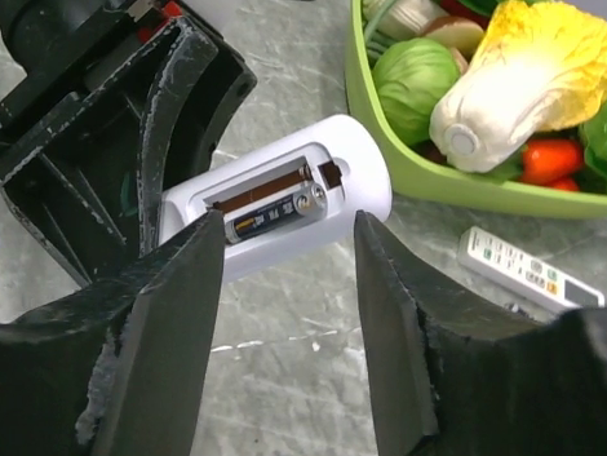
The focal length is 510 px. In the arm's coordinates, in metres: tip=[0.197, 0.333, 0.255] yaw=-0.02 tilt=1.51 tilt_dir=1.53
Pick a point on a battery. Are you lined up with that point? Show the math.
Battery: at (309, 203)
Spot straight below the gripper: (179, 394)
Error right in the image ≈ 0.014 m
Error up in the image ≈ 0.022 m
Image right, in the arm's axes = (cos(yaw), sin(yaw)) = (cos(-0.02), sin(-0.02)) = (1.000, -0.020)
Image up, in the arm's axes = (-sin(yaw), cos(yaw)) = (0.020, 1.000)
Move = error right × image right + error up × image up = 0.014 × (1.000, -0.020) + 0.022 × (0.020, 1.000) = (0.014, 0.022) m
Goal = tip + move = (0.197, 0.333) + (0.014, 0.022) = (0.211, 0.355) m
Length of the move = √(0.014² + 0.022²) = 0.026 m
Lined up (within 0.02 m)? 0.026 ≥ 0.02, so no
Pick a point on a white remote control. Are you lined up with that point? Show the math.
White remote control: at (486, 255)
Spot straight below the gripper: (179, 394)
Error right in the image ≈ 0.256 m
Error up in the image ≈ 0.133 m
Image right, in the arm's axes = (cos(yaw), sin(yaw)) = (cos(-0.02), sin(-0.02)) = (1.000, -0.020)
Image up, in the arm's axes = (-sin(yaw), cos(yaw)) = (0.020, 1.000)
Move = error right × image right + error up × image up = 0.256 × (1.000, -0.020) + 0.133 × (0.020, 1.000) = (0.259, 0.128) m
Goal = tip + move = (0.197, 0.333) + (0.259, 0.128) = (0.456, 0.461) m
Length of the move = √(0.259² + 0.128²) = 0.289 m
Lined up (within 0.02 m)? 0.289 ≥ 0.02, so no
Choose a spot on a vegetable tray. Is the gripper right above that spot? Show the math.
Vegetable tray: at (417, 177)
Spot straight below the gripper: (179, 394)
Error right in the image ≈ 0.168 m
Error up in the image ≈ 0.172 m
Image right, in the arm's axes = (cos(yaw), sin(yaw)) = (cos(-0.02), sin(-0.02)) = (1.000, -0.020)
Image up, in the arm's axes = (-sin(yaw), cos(yaw)) = (0.020, 1.000)
Move = error right × image right + error up × image up = 0.168 × (1.000, -0.020) + 0.172 × (0.020, 1.000) = (0.171, 0.169) m
Goal = tip + move = (0.197, 0.333) + (0.171, 0.169) = (0.368, 0.502) m
Length of the move = √(0.171² + 0.169²) = 0.240 m
Lined up (within 0.02 m)? 0.240 ≥ 0.02, so no
